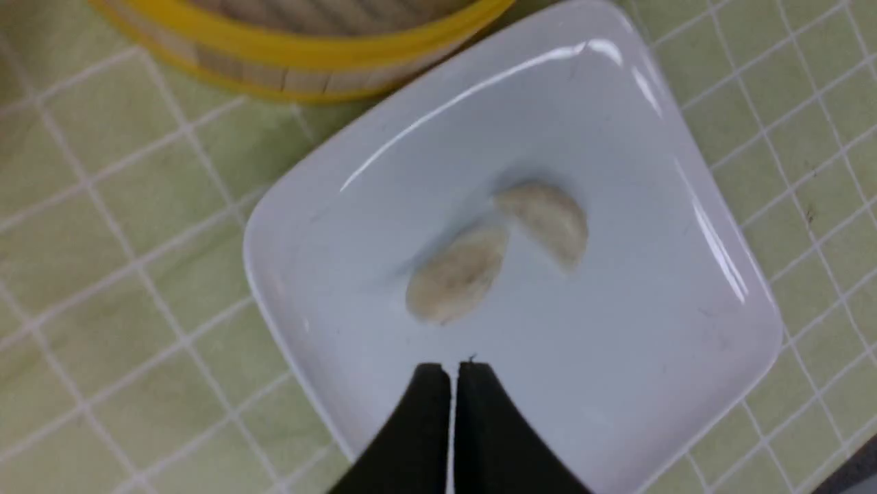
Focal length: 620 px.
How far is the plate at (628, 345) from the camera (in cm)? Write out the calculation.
Actual span ~ 24.7 cm
Opposite edges: (308, 396), (715, 185)
Span in the image = sqrt((715 - 308)**2 + (396 - 185)**2) = 458 px
Distance from the camera = focal length * actual span / span in the image = 620 * 24.7 / 458 = 33.4 cm
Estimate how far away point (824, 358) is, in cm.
39.5
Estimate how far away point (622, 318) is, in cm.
34.7
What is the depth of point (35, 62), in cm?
27.2
